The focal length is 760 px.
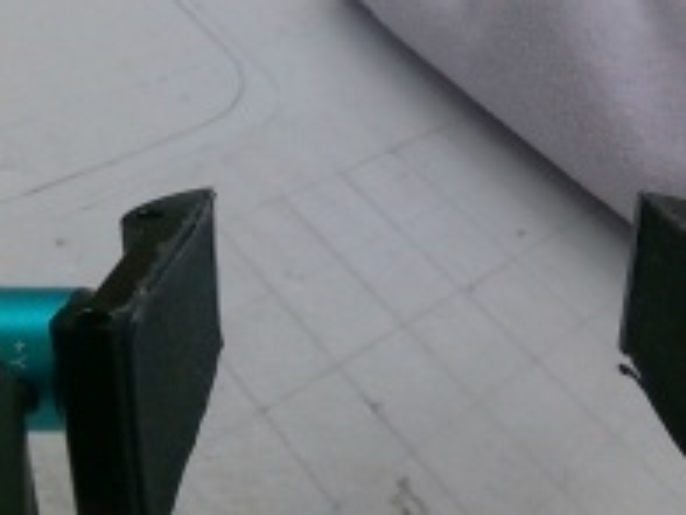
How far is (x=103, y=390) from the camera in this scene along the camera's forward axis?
0.071m

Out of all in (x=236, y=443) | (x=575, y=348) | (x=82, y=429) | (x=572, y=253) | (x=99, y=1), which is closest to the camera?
(x=82, y=429)

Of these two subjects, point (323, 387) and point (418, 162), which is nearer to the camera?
point (323, 387)

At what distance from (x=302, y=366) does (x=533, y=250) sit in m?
0.072

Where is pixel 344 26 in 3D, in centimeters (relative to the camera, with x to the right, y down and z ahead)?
(0.1, -7.9, 25.6)

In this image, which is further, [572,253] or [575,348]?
[572,253]

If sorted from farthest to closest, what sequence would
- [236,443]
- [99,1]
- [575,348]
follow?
[99,1] → [575,348] → [236,443]

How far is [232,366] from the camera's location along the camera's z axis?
0.529 ft

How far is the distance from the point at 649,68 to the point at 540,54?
29mm

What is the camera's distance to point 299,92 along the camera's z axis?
0.746 feet

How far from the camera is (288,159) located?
207mm

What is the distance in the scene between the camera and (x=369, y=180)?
0.207 m

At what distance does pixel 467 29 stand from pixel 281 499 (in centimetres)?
14.8

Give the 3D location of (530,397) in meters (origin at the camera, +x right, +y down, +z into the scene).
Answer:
(0.041, 0.030, 0.168)

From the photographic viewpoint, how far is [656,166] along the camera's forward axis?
0.195m

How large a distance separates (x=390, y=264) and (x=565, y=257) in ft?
0.159

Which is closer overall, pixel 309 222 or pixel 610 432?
pixel 610 432

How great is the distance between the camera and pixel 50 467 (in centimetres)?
12.8

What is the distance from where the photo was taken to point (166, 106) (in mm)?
213

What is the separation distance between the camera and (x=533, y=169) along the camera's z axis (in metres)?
0.222

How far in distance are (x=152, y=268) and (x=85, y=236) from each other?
10.6cm

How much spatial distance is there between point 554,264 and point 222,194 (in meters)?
0.087

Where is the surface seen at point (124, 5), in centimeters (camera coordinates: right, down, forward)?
(-7.2, -8.3, 24.4)
